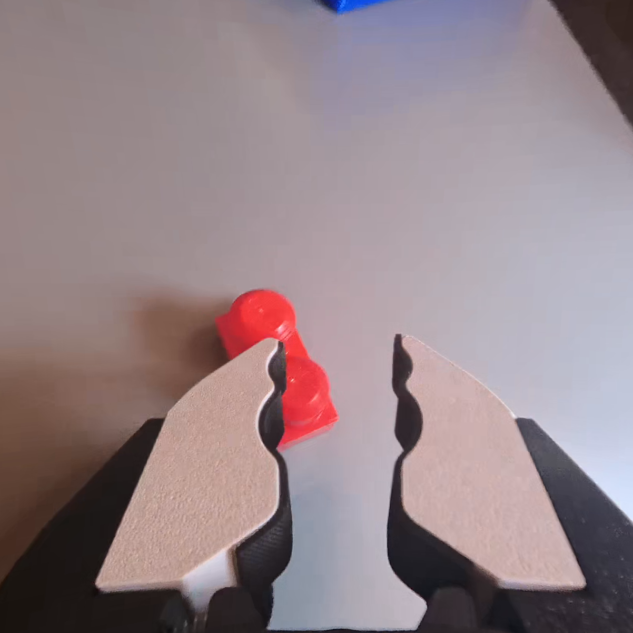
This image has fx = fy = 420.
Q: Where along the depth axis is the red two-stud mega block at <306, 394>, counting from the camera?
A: Approximately 16.2 centimetres.
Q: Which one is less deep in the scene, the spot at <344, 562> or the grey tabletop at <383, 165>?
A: The spot at <344, 562> sits closer.
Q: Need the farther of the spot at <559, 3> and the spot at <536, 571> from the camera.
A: The spot at <559, 3>, I'd say.
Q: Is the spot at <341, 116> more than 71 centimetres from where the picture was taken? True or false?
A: False
